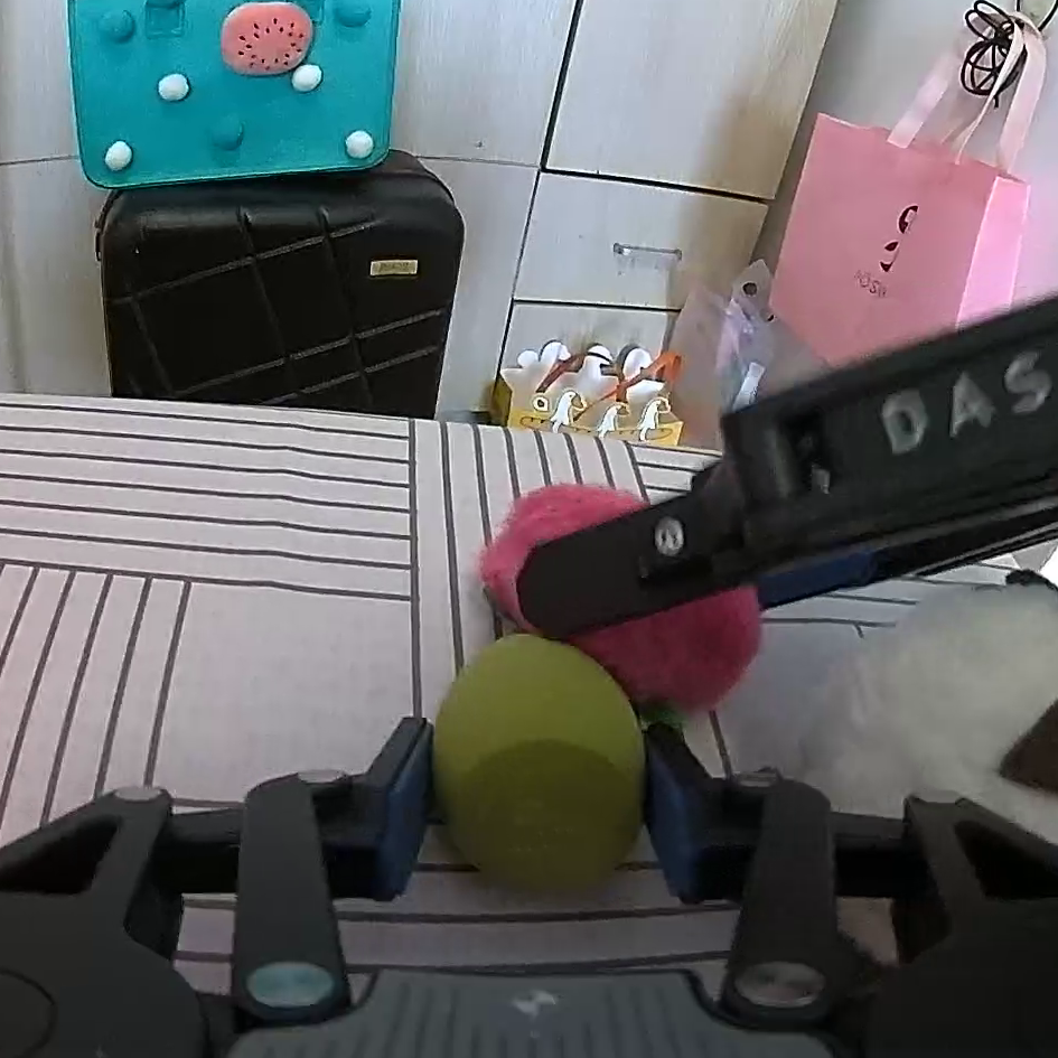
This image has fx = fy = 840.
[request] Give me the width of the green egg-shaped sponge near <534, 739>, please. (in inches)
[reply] 1.4in
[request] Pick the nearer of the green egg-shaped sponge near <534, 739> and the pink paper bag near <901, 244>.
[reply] the green egg-shaped sponge
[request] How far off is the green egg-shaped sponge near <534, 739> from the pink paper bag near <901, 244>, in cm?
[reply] 77.7cm
